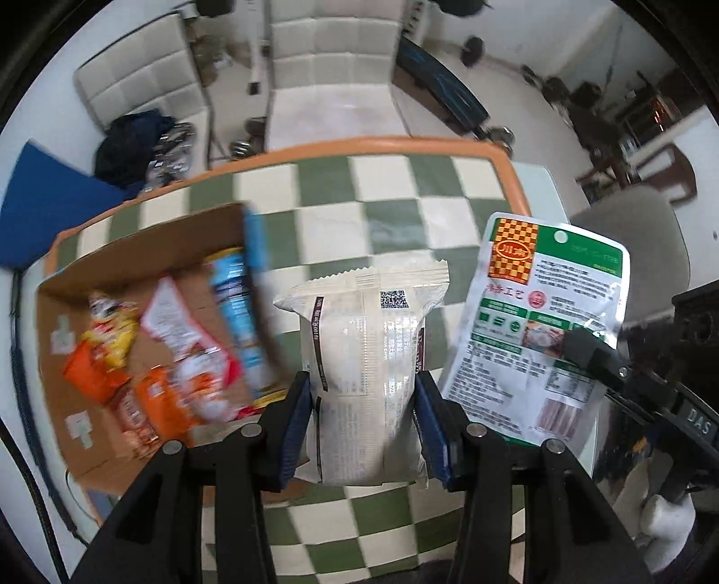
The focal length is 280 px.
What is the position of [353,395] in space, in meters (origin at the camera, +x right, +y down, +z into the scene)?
(-0.003, 0.035, 0.101)

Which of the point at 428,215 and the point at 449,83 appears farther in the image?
the point at 449,83

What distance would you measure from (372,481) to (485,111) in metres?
1.700

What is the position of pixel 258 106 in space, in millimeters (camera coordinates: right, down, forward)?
(-515, -993, 1043)

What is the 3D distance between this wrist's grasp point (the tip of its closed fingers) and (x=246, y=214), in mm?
188

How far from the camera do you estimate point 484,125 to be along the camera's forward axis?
1243mm

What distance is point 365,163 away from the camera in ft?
1.030

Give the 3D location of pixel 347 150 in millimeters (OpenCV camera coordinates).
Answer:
(-19, -197, 313)

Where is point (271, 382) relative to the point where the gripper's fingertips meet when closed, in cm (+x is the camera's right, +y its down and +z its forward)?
(-8.8, 4.2, 12.2)

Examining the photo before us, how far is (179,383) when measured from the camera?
23.0 centimetres

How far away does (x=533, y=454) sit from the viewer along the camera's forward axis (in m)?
0.061

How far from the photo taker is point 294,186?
11.71 inches

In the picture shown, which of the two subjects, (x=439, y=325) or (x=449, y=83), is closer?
(x=439, y=325)

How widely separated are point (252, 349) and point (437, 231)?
248 millimetres

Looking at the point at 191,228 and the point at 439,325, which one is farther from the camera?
the point at 439,325

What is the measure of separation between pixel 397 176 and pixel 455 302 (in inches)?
6.76

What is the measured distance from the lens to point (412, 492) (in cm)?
27.3

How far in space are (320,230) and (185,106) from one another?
2.602 feet

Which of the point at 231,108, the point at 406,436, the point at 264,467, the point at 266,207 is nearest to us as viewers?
the point at 264,467

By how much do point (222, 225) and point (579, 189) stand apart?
6.911 ft

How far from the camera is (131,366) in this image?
23.6 centimetres

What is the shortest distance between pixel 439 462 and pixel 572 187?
2.054 metres

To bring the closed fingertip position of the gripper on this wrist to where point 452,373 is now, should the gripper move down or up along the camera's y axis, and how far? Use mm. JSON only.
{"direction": "down", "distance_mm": 42}

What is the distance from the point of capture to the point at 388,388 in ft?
0.335

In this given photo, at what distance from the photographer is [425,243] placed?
312 mm

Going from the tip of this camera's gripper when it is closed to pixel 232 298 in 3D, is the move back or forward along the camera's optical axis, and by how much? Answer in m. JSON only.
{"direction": "forward", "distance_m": 0.130}

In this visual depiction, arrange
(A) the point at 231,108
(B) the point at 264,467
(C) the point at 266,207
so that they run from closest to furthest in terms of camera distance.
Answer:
(B) the point at 264,467 → (C) the point at 266,207 → (A) the point at 231,108
